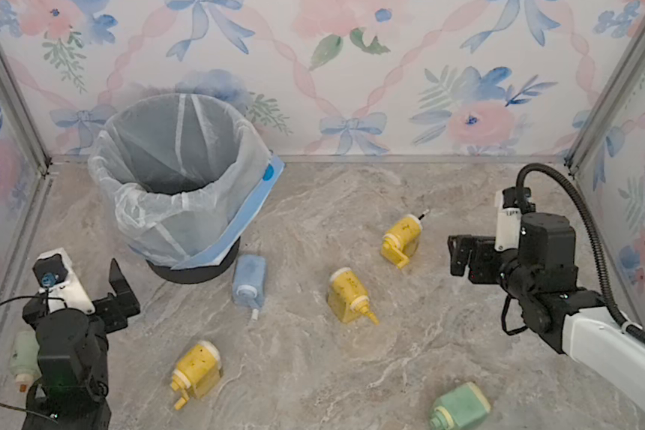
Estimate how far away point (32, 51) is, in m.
1.055
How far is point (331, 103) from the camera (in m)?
1.161
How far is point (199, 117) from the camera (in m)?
0.956
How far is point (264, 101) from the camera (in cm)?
115.7
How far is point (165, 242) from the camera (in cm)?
87.8
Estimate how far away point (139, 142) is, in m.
0.928
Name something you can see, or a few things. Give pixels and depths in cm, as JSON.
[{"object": "yellow pencil sharpener", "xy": [197, 374], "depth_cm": 84.8}, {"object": "yellow pencil sharpener", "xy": [347, 296], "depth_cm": 93.2}, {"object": "clear trash bag blue band", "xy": [191, 172], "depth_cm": 103.1}, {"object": "blue pencil sharpener", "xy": [250, 272], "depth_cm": 95.9}, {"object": "black trash bin", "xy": [182, 277], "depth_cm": 103.4}]
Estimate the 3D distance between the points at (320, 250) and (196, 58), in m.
0.439
